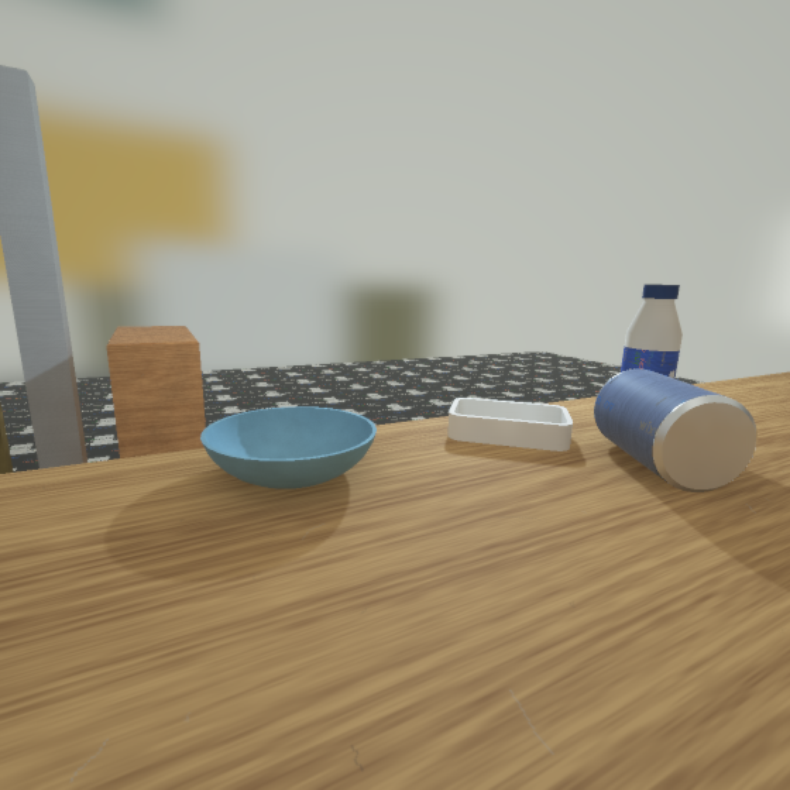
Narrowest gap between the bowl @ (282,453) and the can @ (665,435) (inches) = 7.9
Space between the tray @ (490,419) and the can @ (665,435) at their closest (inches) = 0.8
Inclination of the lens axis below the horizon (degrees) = 14
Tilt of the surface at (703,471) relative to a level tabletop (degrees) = 90
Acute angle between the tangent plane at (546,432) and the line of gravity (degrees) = 1
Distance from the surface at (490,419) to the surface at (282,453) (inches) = 7.4
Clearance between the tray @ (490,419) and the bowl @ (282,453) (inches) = 3.8
